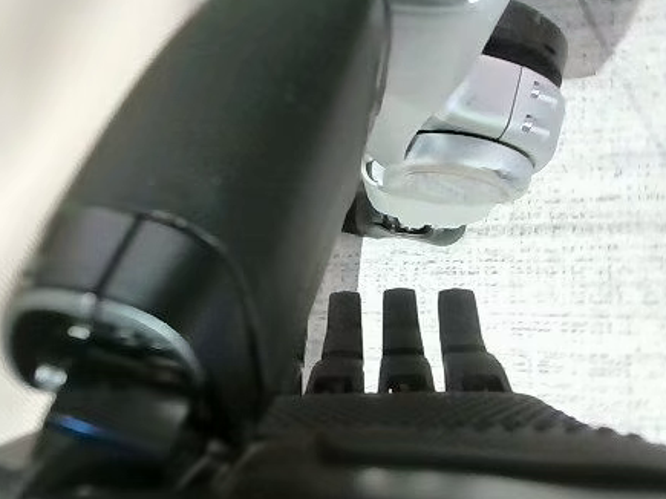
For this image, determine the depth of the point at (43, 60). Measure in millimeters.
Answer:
367 millimeters
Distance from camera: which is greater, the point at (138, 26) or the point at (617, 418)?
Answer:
the point at (617, 418)
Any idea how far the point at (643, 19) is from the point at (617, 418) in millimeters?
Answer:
466 millimeters
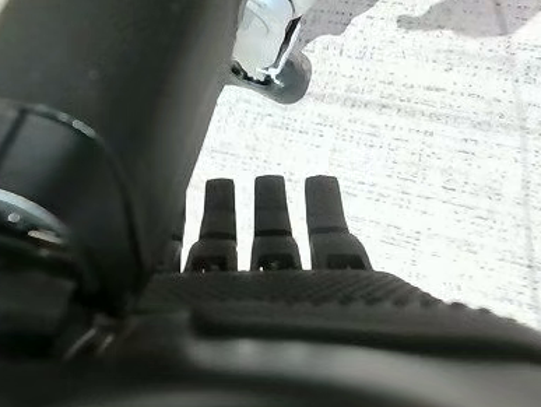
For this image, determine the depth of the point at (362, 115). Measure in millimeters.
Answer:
589 millimeters
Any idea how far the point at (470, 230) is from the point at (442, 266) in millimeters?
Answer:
57 millimeters
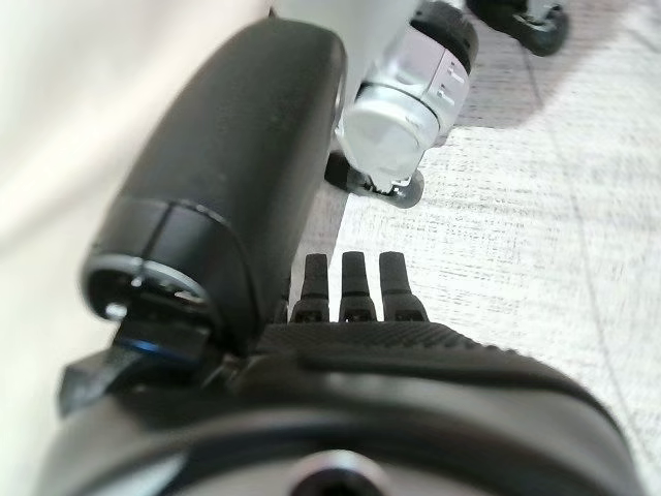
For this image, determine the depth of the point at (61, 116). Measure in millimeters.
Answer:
325 millimeters
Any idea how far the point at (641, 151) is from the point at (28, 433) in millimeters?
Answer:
937 millimeters
